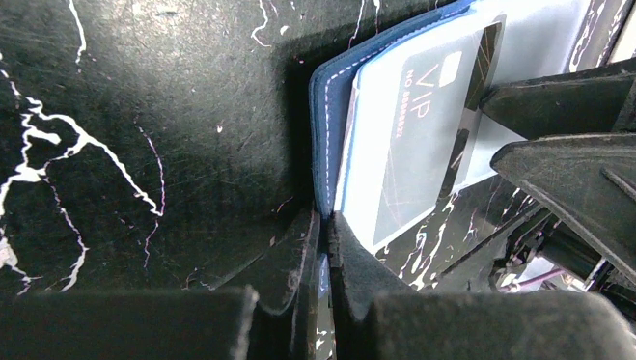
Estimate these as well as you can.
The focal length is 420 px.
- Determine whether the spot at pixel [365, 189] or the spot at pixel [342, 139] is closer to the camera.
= spot at pixel [342, 139]
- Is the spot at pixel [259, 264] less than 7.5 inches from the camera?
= yes
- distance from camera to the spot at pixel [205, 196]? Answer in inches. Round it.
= 5
